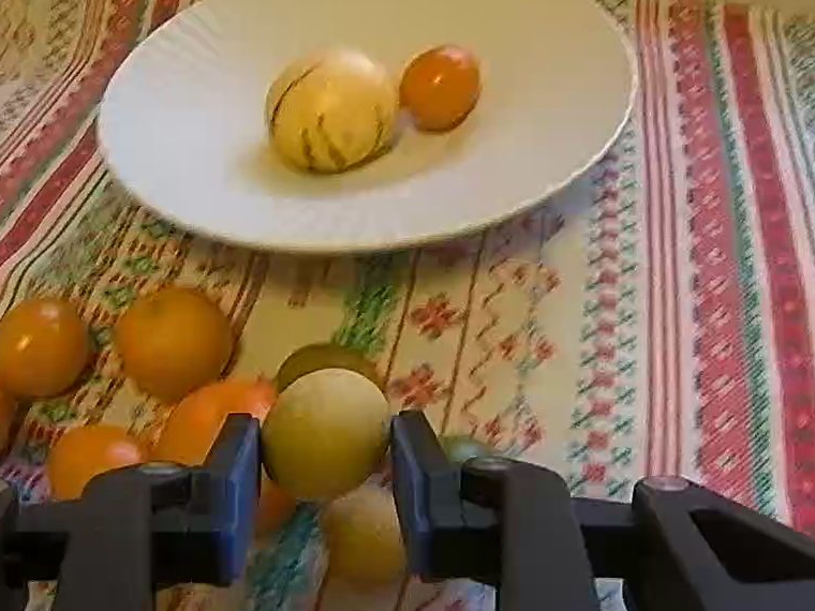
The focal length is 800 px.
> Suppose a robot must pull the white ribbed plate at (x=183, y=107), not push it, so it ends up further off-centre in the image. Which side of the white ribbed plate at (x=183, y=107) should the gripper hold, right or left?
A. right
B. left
B
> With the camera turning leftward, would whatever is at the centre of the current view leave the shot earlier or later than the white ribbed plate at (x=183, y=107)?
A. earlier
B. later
A
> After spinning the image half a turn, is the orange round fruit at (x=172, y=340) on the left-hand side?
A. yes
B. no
B
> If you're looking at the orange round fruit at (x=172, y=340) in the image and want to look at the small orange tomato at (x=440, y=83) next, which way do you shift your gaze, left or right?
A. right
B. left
A
